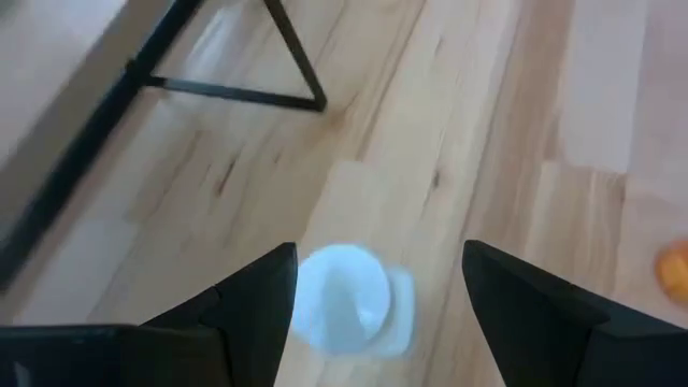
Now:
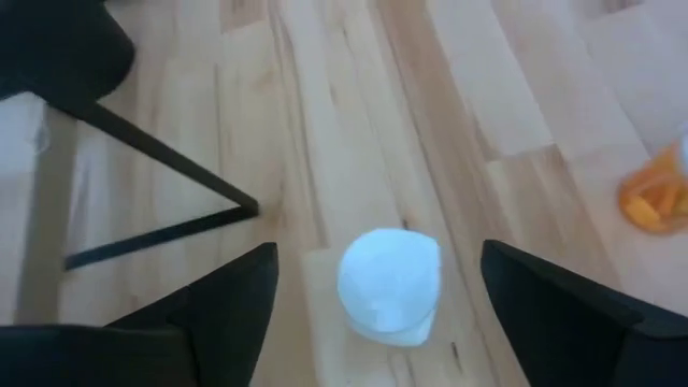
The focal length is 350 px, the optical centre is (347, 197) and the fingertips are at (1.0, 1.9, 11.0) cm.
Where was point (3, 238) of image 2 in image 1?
out of view
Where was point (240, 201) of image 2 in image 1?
[316, 95]
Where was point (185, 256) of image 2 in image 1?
[249, 121]
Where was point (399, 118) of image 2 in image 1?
[485, 89]
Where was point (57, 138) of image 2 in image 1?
out of view
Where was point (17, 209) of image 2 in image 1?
out of view
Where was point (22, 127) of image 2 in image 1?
out of view
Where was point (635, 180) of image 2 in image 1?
[683, 248]
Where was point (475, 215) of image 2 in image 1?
[504, 199]
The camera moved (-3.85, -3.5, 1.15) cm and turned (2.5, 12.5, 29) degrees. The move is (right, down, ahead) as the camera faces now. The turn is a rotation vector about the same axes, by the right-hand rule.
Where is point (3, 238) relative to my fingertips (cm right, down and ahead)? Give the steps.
Match in image 1: out of view, so can't triangulate
Depth by eye ≈ 9.9 cm
Right of the camera = (x − centre x) × depth ÷ focal length = (3 − 347) × 9.9 ÷ 350 = -9.7 cm
Down from the camera = (y − centre y) × depth ÷ focal length = (238 − 197) × 9.9 ÷ 350 = 1.2 cm
From the fingertips = (right, down, depth) − fingertips = (-9.7, 1.2, 9.9) − (1.0, 1.9, 11.0) = (-10.7, -0.7, -1.1) cm
Would the fingertips close on that exact spot? no
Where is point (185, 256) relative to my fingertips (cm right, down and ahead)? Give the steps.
Match in image 1: (249, 121)
Lens distortion: small
Without the rotation = (249, 121) rotated by (-2.5, -12.5, -29) degrees = (140, 212)
Parallax in x = 140 − 185 = -45 px
Pixels from centre = 140 − 347 = -207 px
Depth = (focal length × move right − pixels from centre × move ahead) ÷ parallax = (350 × (-3.85) − (-207) × 1.15) ÷ (-45) = (-1347.5 − (-238.05)) ÷ (-45) = -1109.45 ÷ (-45) = 24.7 cm
Right of the camera = (x − centre x) × depth ÷ focal length = (185 − 347) × 24.7 ÷ 350 = -11.4 cm
Down from the camera = (y − centre y) × depth ÷ focal length = (256 − 197) × 24.7 ÷ 350 = 4.2 cm
From the fingertips = (right, down, depth) − fingertips = (-11.4, 4.2, 24.7) − (1.0, 1.9, 11.0) = (-12.4, 2.3, 13.7) cm
Would the fingertips close on that exact spot? no
